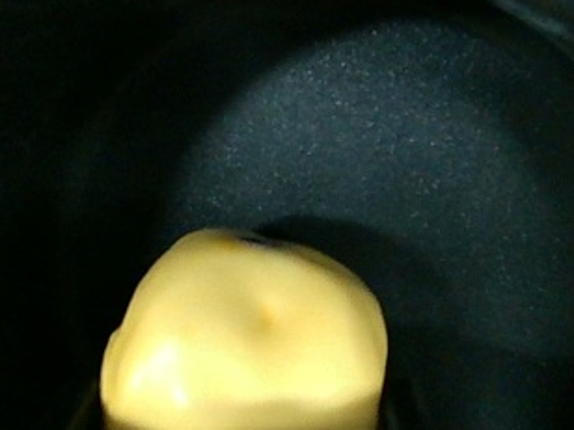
[request] Of the surface at 513,229 and the surface at 4,67, which sits deeper in the scene?
[reply] the surface at 513,229
[request] Of the two, the surface at 56,155 and the potato at 243,417, which is closest to the camera?
[reply] the potato at 243,417
[request] Tell me which of the surface at 90,261 and the surface at 373,58 is more distant from the lens.
[reply] the surface at 90,261
[request] depth of the surface at 498,282
(in centimeters) A rough figure will do.
[reply] 17 centimetres
[request] how far away is the surface at 256,94 from the camera in this shot
(in centimeters) A rough figure will do.
[reply] 17 centimetres
[request] Kindly provide the distance between the surface at 373,58 and the surface at 4,67. (in centimeters) A rough figure will do.
[reply] 8 centimetres
[request] Give me the direct distance from the potato at 243,417 to the surface at 256,94. (in centimeters) A rough figure will do.
[reply] 8 centimetres
